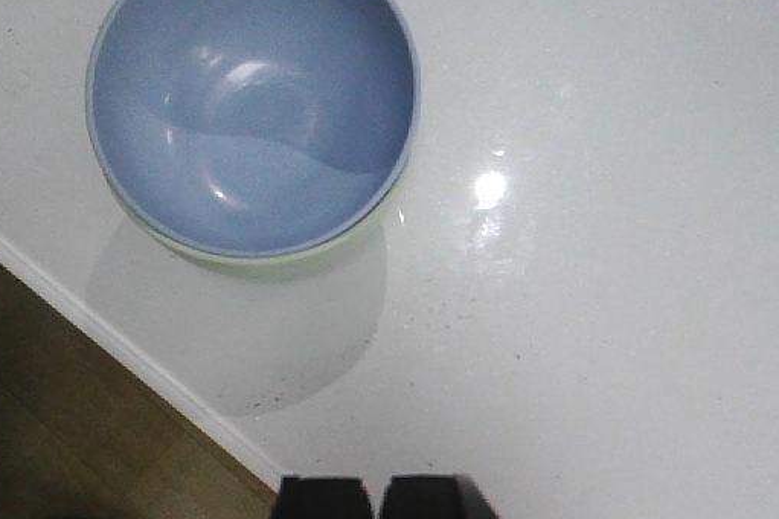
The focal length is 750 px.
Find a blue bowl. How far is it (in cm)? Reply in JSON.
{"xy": [253, 104], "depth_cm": 36.2}
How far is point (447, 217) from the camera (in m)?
0.369
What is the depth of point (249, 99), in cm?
36.2
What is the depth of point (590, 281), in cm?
35.6
